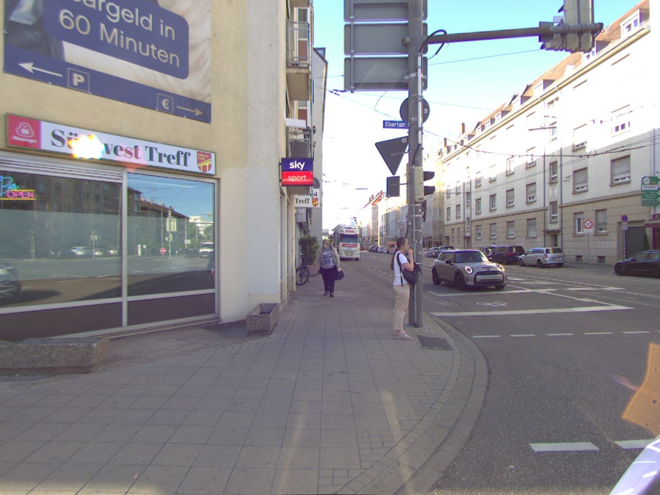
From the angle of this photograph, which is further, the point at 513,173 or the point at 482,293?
the point at 513,173

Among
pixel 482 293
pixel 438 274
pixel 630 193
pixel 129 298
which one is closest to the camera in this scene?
pixel 129 298

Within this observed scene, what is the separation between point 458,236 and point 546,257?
28.9 meters

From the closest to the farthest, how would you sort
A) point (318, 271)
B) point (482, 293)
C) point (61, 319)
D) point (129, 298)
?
1. point (61, 319)
2. point (129, 298)
3. point (318, 271)
4. point (482, 293)

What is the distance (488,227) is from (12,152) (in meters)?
48.8

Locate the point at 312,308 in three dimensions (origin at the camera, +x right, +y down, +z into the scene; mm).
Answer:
(-376, 1303, 9076)

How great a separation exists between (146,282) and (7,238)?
1937 millimetres

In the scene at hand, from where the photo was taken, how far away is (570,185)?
108ft

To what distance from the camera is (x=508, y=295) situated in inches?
492

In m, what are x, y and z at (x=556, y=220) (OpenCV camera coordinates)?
(19.39, -2.28, 34.99)

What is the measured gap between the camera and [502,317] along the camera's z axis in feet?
29.6

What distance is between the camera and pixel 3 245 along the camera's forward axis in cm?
537

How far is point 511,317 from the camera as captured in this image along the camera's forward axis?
351 inches

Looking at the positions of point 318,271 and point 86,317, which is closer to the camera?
point 86,317

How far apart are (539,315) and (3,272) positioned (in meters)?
9.75

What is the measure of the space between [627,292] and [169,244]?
1279 cm

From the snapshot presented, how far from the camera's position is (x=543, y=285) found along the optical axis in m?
14.8

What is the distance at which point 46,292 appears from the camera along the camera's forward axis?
5.72m

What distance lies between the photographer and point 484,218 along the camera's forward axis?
162 feet

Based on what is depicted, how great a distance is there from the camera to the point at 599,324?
7.89 m

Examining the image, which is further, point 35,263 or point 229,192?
point 229,192

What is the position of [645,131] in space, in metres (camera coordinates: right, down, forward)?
(19.71, -6.96, 25.43)

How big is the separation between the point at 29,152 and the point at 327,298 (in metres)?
7.23
